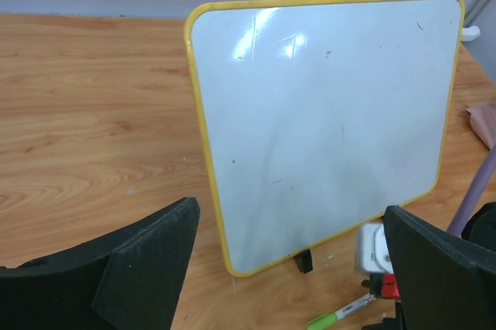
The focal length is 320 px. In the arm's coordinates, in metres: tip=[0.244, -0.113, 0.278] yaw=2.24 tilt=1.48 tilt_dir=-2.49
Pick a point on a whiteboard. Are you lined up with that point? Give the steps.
Whiteboard: at (324, 77)
Where the gripper would land if it went straight down: (233, 314)
Gap right in the image ≈ 0.048 m
Gap up in the image ≈ 0.191 m
Image right, in the arm's axes = (cos(yaw), sin(yaw)) = (cos(2.24), sin(2.24)) = (-0.620, 0.784)
Image up, in the arm's axes = (-sin(yaw), cos(yaw)) = (-0.784, -0.620)
Move = gap right * image right + gap up * image up = 0.048 * (-0.620, 0.784) + 0.191 * (-0.784, -0.620) = (-0.180, -0.081) m
Target = tip + move = (0.244, -0.113) + (-0.180, -0.081) = (0.064, -0.194) m
Length of the move = sqrt((-0.180)^2 + (-0.081)^2) = 0.197 m
Lined up (within 0.02 m)? 0.197 >= 0.02, so no
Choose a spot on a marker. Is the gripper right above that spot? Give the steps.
Marker: at (326, 319)
Where the gripper would land if it went straight down: (233, 314)
Gap right in the image ≈ 0.109 m
Gap up in the image ≈ 0.001 m
Image right, in the arm's axes = (cos(yaw), sin(yaw)) = (cos(2.24), sin(2.24)) = (-0.620, 0.784)
Image up, in the arm's axes = (-sin(yaw), cos(yaw)) = (-0.784, -0.620)
Move = gap right * image right + gap up * image up = 0.109 * (-0.620, 0.784) + 0.001 * (-0.784, -0.620) = (-0.068, 0.085) m
Target = tip + move = (0.244, -0.113) + (-0.068, 0.085) = (0.176, -0.028) m
Length of the move = sqrt((-0.068)^2 + 0.085^2) = 0.109 m
Lined up (within 0.02 m)? 0.109 >= 0.02, so no
